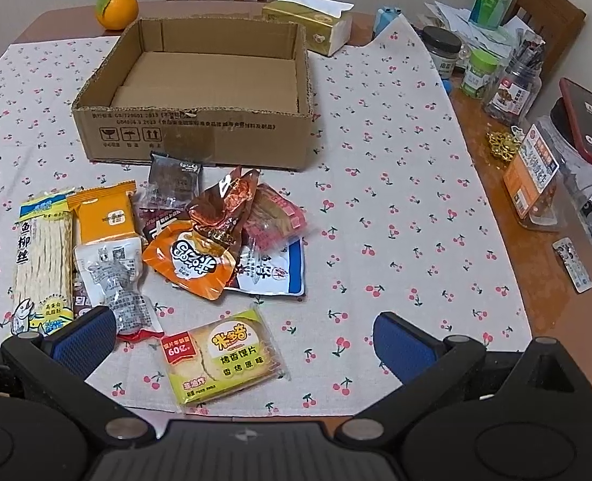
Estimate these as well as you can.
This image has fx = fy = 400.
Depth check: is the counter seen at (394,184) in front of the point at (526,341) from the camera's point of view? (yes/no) No.
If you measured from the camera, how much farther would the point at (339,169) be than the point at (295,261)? 3.6 in.
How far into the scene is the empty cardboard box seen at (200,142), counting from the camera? 15.8 in.
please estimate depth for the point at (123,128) 14.8 in.
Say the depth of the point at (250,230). 13.9 in.
